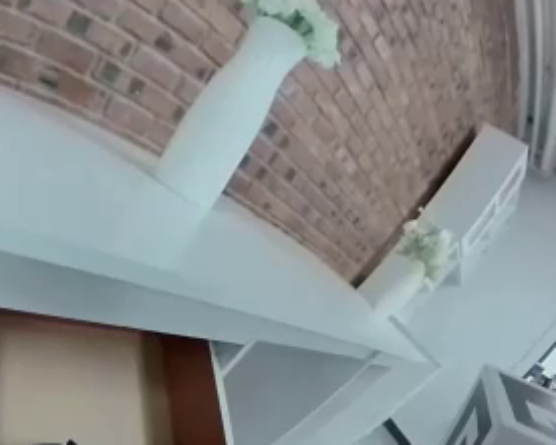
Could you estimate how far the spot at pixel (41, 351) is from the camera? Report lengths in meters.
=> 0.244
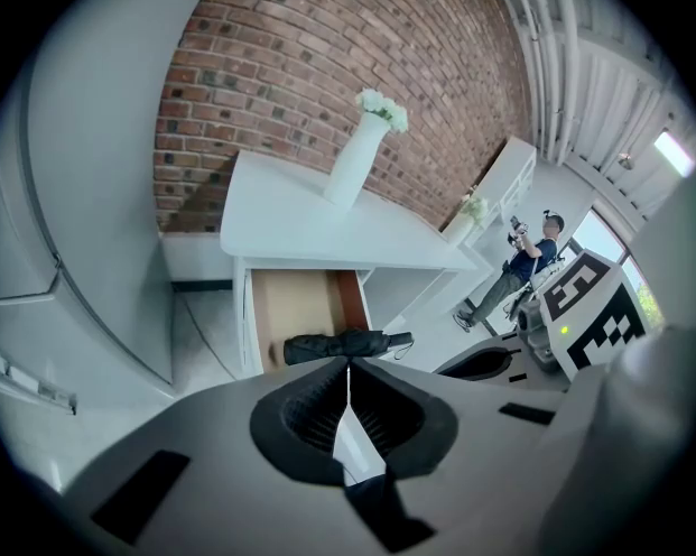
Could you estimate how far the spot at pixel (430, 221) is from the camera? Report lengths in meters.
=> 1.512
